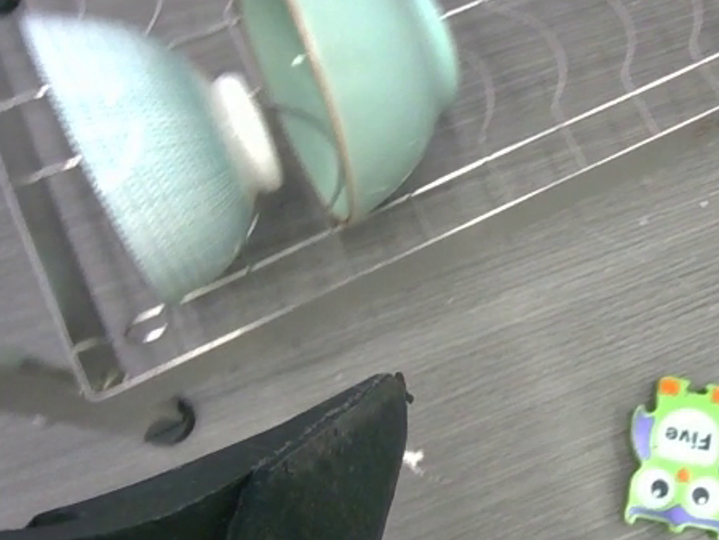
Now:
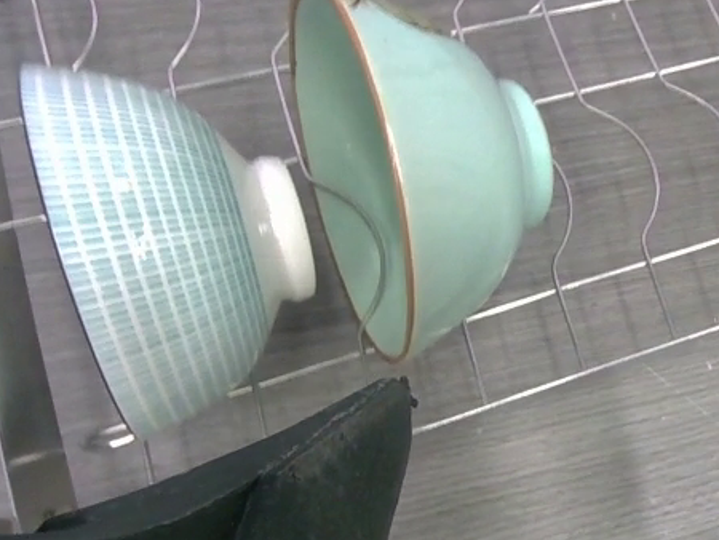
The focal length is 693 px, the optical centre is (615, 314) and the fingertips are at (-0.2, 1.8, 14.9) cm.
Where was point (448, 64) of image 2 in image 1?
out of view
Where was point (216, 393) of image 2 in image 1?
[218, 277]
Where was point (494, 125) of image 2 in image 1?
[397, 19]
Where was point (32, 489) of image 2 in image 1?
[89, 362]
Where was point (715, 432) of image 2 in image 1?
[654, 275]
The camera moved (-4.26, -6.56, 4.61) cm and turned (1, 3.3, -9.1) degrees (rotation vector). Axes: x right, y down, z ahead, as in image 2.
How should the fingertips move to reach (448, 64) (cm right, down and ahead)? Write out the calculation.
Match in image 1: out of view, so can't triangulate
Depth ~ 19.5 cm
Right of the camera = (x - centre x) * depth / focal length = (448 - 615) * 19.5 / 693 = -4.7 cm
Down from the camera = (y - centre y) * depth / focal length = (64 - 314) * 19.5 / 693 = -7.0 cm
From the fingertips = (right, down, depth) - fingertips = (-4.7, -7.0, 19.5) - (-0.2, 1.8, 14.9) = (-4.5, -8.8, 4.6) cm
Between the fingers? no
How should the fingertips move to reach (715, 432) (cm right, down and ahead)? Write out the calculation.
Match in image 1: (654, 275)
Lens distortion: small
Corrected for the turn = (654, 275) rotated by (-1, -3.3, 9.1) degrees = (619, 291)
Disparity in y = 291 - 432 = -141 px
Pixels from centre = 291 - 314 = -23 px
Depth = (focal length * move down - pixels from centre * move ahead) / disparity = (693 * (-6.56) - (-23) * 4.61) / (-141) = (-4546.08 - (-106.03)) / (-141) = -4440.05 / (-141) = 31.5 cm
Right of the camera = (x - centre x) * depth / focal length = (715 - 615) * 31.5 / 693 = 4.5 cm
Down from the camera = (y - centre y) * depth / focal length = (432 - 314) * 31.5 / 693 = 5.4 cm
From the fingertips = (right, down, depth) - fingertips = (4.5, 5.4, 31.5) - (-0.2, 1.8, 14.9) = (4.7, 3.6, 16.6) cm
Between the fingers? no
